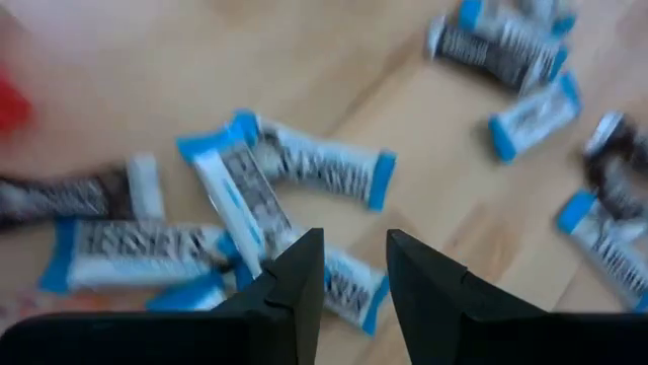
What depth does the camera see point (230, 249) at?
0.160 m.
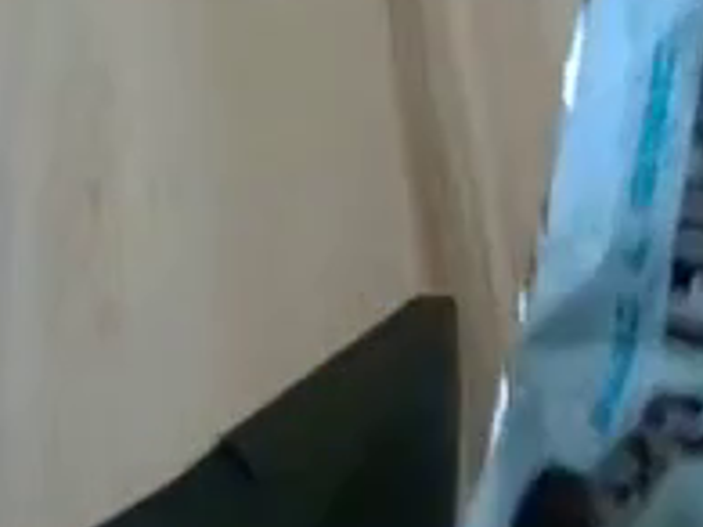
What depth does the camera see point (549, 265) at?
0.106 m.
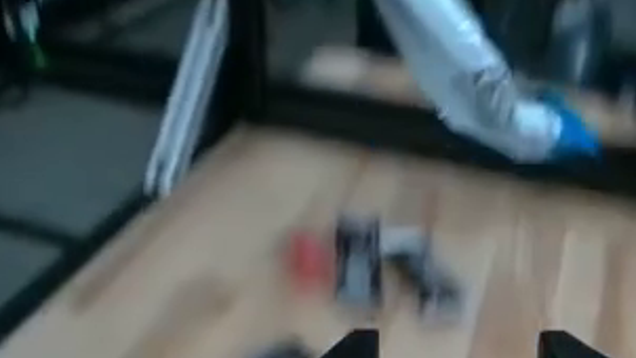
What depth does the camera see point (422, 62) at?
0.166 m.
